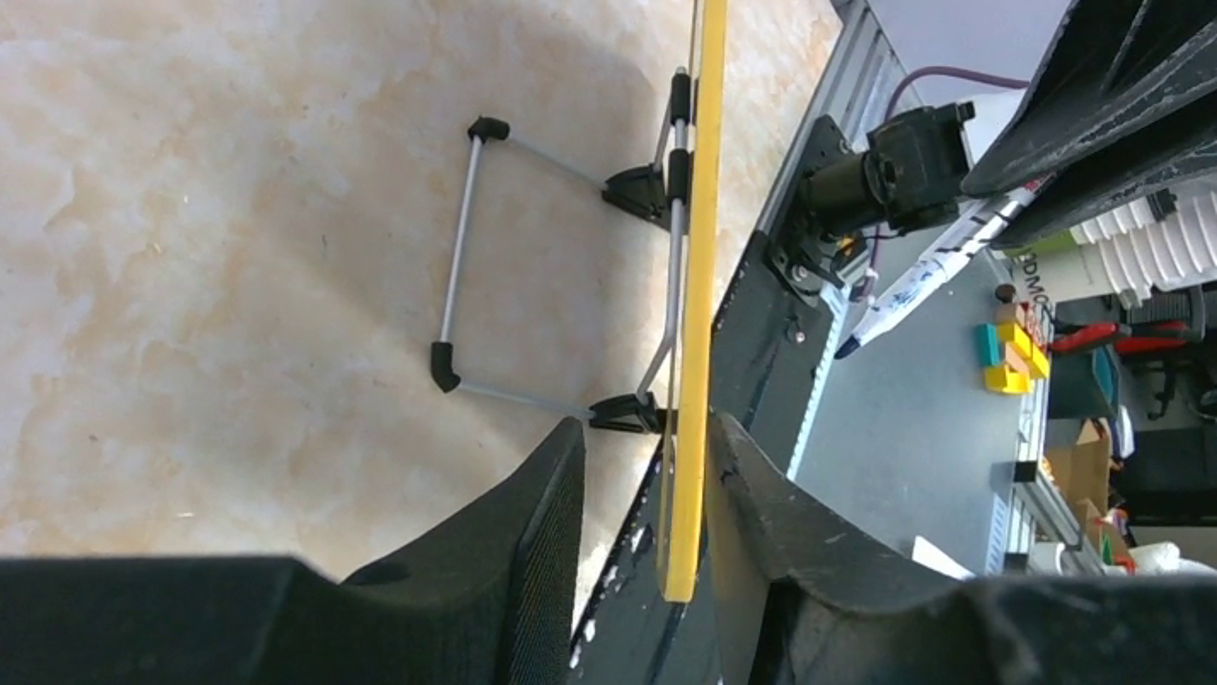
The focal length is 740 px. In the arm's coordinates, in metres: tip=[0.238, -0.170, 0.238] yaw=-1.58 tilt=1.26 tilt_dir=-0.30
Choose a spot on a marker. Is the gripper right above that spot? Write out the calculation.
Marker: at (982, 222)
Going straight down, the gripper lands at: (286, 492)
Gap right in the image: about 0.083 m
Gap up in the image: about 0.060 m
Image right, in the arm's axes = (cos(yaw), sin(yaw)) = (cos(-1.58), sin(-1.58)) = (-0.009, -1.000)
Image up, in the arm's axes = (-sin(yaw), cos(yaw)) = (1.000, -0.009)
Move = gap right * image right + gap up * image up = 0.083 * (-0.009, -1.000) + 0.060 * (1.000, -0.009) = (0.059, -0.084) m
New position = tip + move = (0.238, -0.170) + (0.059, -0.084) = (0.297, -0.254) m
Length of the move = sqrt(0.059^2 + (-0.084)^2) = 0.103 m
Lined up (within 0.02 m)? 0.103 >= 0.02, so no
